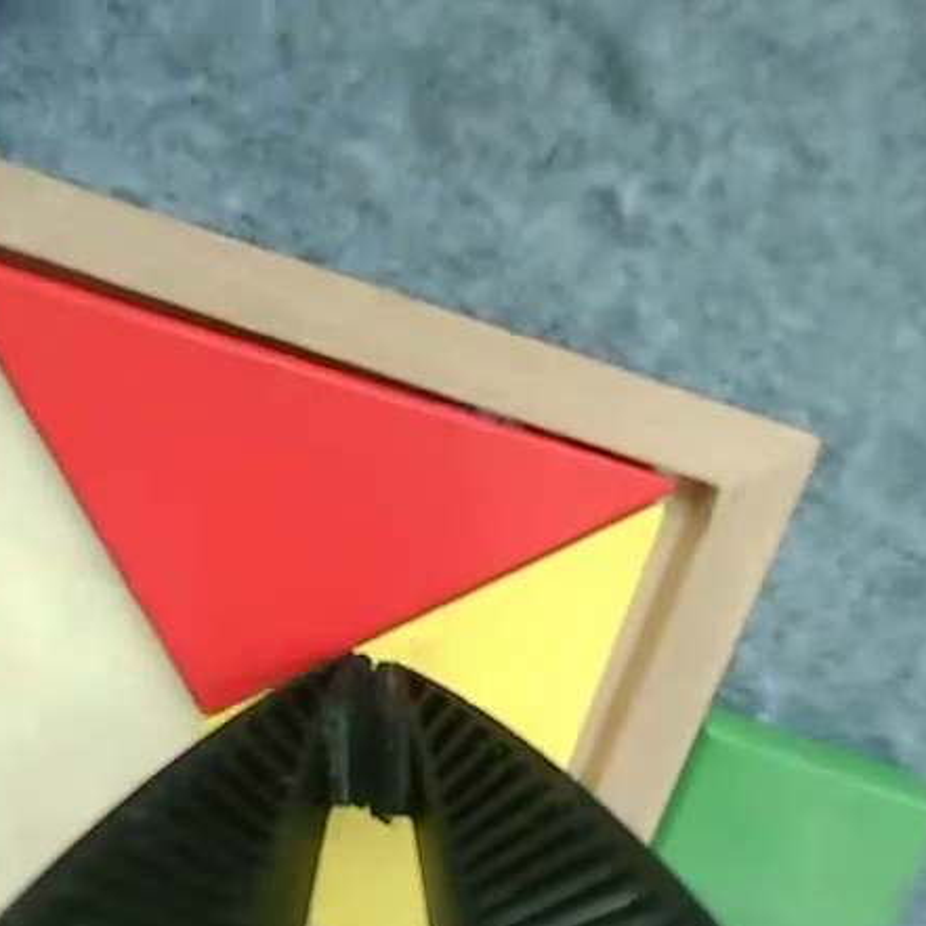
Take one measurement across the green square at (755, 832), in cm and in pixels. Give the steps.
Actual size ≈ 3.4 cm
Edge pixels: (675, 792), (902, 906)
Apparent size = √((902 - 675)² + (906 - 792)²) = 254 px
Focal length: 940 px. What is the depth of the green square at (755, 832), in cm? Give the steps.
Distance = focal length · actual size / apparent size = 940 · 3.4 / 254 = 12.6 cm
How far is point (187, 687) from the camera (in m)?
0.124
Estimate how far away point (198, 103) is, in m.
0.120
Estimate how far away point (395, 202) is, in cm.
12.1
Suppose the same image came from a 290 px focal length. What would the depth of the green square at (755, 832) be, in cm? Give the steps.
Distance = focal length · actual size / apparent size = 290 · 3.4 / 254 = 3.9 cm
